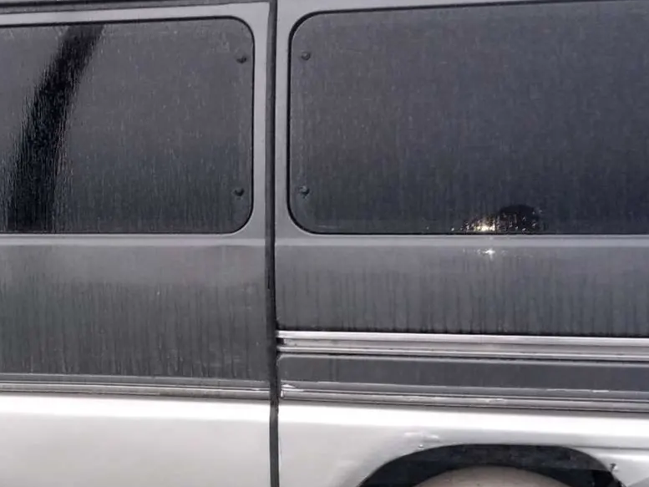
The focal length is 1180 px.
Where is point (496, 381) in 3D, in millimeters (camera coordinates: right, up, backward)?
(426, -346, -3054)

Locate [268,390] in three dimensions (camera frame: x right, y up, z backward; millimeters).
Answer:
(-151, -389, -3135)

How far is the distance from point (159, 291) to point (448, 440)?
847 millimetres

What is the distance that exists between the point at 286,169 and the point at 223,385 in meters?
0.60

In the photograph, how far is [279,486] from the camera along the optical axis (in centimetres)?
315

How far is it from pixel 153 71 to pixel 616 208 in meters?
1.25

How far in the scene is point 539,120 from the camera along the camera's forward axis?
9.99 feet

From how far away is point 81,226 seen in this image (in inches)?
126

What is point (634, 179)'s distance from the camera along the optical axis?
3.01 m

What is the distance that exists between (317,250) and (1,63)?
1.05m

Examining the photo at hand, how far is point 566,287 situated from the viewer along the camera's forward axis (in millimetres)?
3013

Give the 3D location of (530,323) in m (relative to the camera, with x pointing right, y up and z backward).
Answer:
(0.51, -0.20, -3.03)

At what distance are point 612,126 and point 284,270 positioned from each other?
0.89m

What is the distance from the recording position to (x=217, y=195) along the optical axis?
314cm

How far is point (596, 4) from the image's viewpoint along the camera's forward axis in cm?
303

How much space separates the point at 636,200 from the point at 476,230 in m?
0.39

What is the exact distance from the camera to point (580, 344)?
9.90 feet

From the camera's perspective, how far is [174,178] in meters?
3.16
